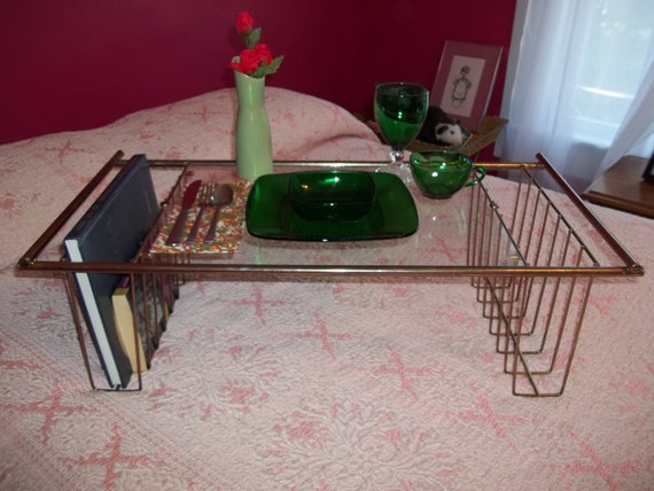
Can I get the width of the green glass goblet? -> I'd say 7.0 cm.
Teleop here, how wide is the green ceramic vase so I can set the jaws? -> Roughly 4.8 cm.
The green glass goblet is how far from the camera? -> 116.6 cm or so.
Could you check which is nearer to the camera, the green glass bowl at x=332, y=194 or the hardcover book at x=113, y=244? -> The hardcover book, it seems.
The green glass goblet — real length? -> Probably 13.4 cm.
